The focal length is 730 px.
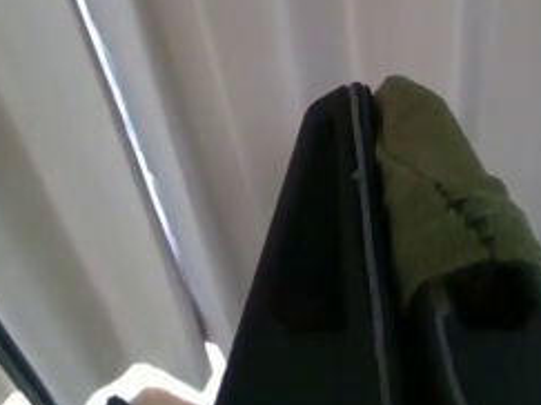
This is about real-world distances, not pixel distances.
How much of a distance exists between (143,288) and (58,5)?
1.508 feet

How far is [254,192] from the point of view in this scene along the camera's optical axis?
947 mm

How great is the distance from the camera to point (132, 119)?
753 mm

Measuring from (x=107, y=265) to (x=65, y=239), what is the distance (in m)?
0.066

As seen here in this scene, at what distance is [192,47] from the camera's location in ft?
2.520

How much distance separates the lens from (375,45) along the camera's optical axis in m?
0.807

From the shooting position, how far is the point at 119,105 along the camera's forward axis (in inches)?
29.05

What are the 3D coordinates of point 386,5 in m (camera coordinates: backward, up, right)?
(-0.765, 0.213, 0.124)

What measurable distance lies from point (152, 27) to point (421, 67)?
1.035ft

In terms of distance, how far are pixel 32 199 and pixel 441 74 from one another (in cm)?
50.1

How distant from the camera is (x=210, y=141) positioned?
0.860 meters

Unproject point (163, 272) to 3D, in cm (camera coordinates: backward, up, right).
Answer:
(-95.7, -8.7, -13.6)

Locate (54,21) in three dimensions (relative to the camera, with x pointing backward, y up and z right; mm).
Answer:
(-660, 165, -195)

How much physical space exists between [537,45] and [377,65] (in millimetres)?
213

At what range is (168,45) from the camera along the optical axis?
736 mm

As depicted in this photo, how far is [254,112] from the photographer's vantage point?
2.741 ft

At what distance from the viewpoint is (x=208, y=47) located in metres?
0.778
